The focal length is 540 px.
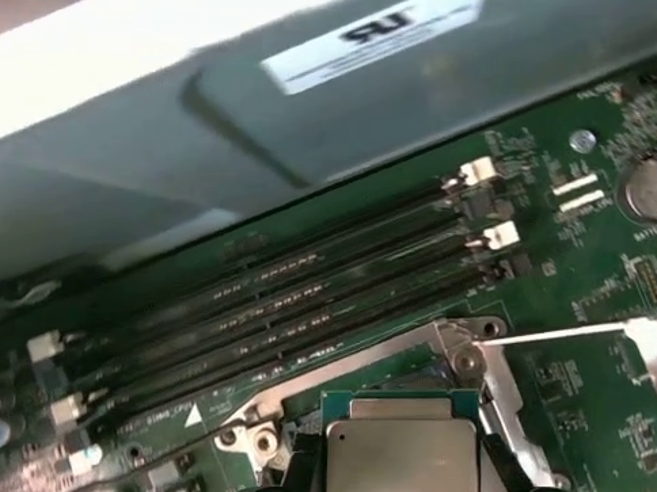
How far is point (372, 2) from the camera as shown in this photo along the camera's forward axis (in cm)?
6.0

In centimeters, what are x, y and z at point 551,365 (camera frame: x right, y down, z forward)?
(7.4, 4.0, 17.3)

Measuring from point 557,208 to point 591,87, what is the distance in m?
0.042

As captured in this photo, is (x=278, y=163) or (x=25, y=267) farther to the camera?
(x=25, y=267)

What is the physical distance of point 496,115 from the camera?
0.563 feet

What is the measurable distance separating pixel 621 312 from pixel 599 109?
0.224ft

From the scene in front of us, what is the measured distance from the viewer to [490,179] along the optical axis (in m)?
0.171

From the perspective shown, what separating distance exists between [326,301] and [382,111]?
80 millimetres

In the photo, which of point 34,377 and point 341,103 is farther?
point 34,377

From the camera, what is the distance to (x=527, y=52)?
0.356 feet

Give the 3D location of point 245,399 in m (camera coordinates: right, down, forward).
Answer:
(-0.027, 0.051, 0.182)

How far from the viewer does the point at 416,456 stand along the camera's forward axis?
0.476ft

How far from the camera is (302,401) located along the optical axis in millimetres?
180

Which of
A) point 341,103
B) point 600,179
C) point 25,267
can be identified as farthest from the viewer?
point 600,179

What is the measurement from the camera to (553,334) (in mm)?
172

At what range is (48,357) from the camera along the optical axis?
169 millimetres

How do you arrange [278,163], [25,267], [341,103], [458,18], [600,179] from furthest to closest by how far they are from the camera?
[600,179]
[25,267]
[278,163]
[341,103]
[458,18]

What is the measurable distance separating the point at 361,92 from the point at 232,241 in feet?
0.328

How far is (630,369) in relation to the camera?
0.170 m

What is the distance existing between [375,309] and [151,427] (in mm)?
85

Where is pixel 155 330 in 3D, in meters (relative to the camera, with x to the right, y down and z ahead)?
(-0.057, 0.028, 0.184)

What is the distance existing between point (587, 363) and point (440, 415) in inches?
2.35

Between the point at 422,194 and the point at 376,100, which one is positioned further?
the point at 422,194
